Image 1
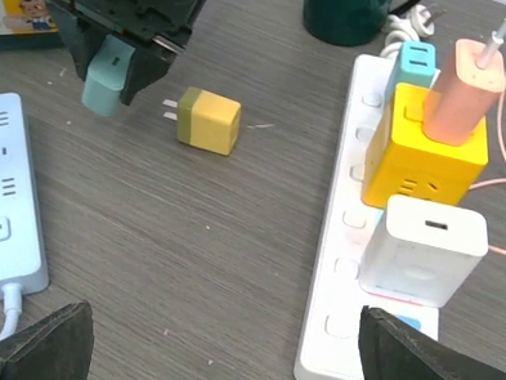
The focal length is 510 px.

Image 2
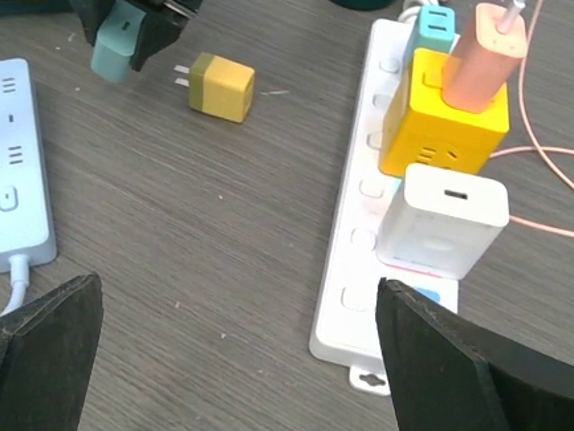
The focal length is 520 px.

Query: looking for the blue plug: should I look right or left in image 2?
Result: right
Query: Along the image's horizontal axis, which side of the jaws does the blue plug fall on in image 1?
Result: right
